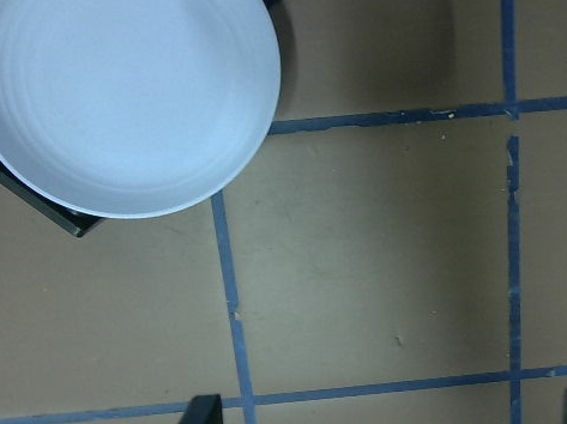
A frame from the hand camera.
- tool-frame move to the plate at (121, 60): 0.174 m left, then 0.135 m up, then 0.254 m forward
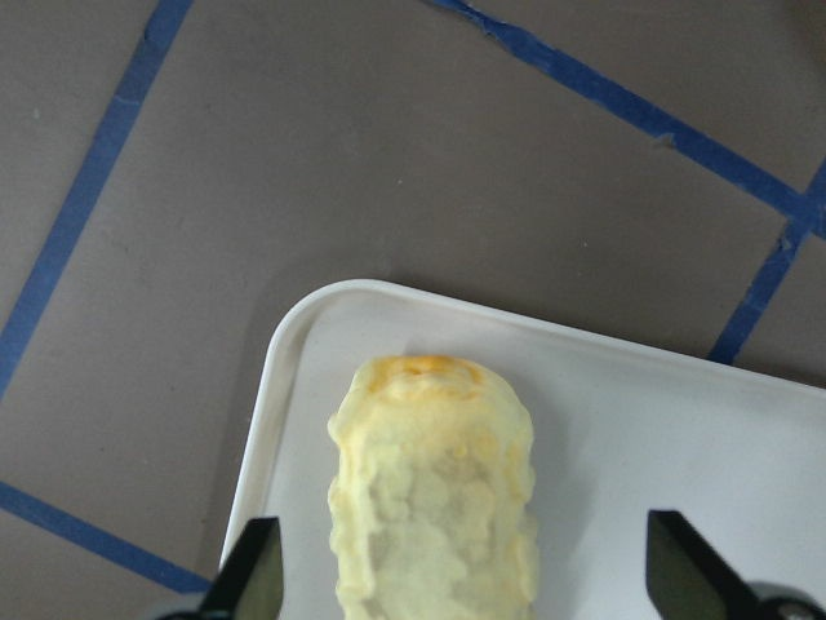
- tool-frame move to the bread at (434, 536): 0.006 m left, then 0.015 m down, then 0.024 m forward
